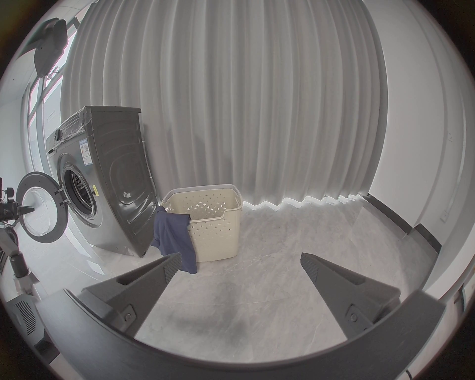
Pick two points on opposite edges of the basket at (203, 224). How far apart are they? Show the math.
Actual size ≈ 41.8 cm
Opposite edges: (200, 186), (207, 261)
Size in the image = √((207 − 200)² + (261 − 186)²) = 75 px
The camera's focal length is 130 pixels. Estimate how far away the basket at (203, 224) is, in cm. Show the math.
Distance = focal length × actual size ÷ size in the image = 130 × 41.8 ÷ 75 = 72.5 cm
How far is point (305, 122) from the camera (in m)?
0.85
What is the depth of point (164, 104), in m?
0.75
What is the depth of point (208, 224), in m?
0.53
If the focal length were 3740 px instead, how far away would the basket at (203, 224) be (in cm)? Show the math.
Distance = focal length × actual size ÷ size in the image = 3740 × 41.8 ÷ 75 = 2084.4 cm
